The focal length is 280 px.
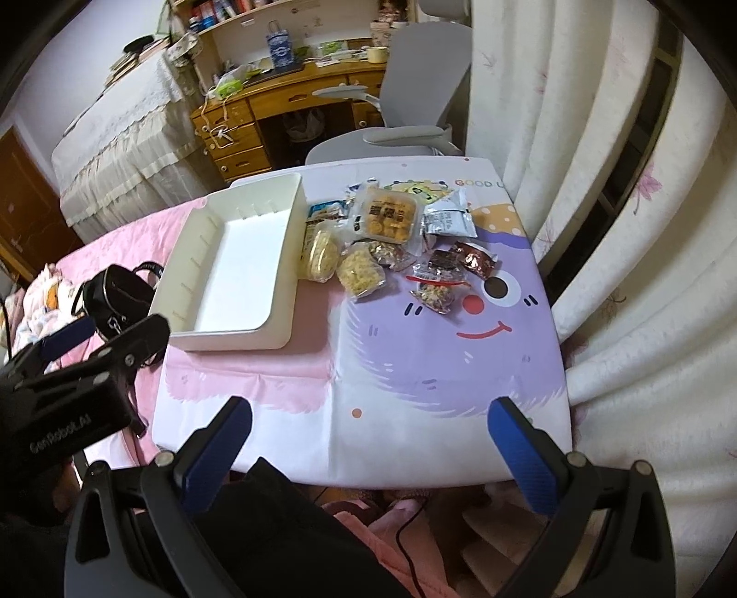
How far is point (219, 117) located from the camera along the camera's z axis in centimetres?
100.2

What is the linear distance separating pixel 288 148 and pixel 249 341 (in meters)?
1.65

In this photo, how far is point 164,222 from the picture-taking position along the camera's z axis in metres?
0.81

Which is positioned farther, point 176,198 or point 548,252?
point 176,198

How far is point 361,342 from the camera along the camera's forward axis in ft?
1.28

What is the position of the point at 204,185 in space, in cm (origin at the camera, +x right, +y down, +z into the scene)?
(-97.0, -77.1, 131.9)

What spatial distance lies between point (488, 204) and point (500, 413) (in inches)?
19.65

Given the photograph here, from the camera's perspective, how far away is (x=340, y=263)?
42.2 centimetres

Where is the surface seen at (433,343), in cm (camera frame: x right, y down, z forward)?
(8.7, 3.7, 37.8)

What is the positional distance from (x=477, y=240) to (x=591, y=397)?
0.31 meters

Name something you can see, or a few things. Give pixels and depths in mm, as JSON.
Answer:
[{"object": "cream plastic bin", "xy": [239, 271], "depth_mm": 478}, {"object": "cartoon cloth", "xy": [441, 350], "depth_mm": 372}, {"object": "silver sachet", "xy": [444, 221], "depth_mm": 412}]

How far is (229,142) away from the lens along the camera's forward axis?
1.15m

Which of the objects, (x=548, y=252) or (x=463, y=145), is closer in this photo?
(x=548, y=252)

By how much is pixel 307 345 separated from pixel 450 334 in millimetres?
202

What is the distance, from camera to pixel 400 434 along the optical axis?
33.1 cm

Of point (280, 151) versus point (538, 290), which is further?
point (280, 151)

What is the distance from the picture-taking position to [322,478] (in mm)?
315

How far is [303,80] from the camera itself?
91.4 cm
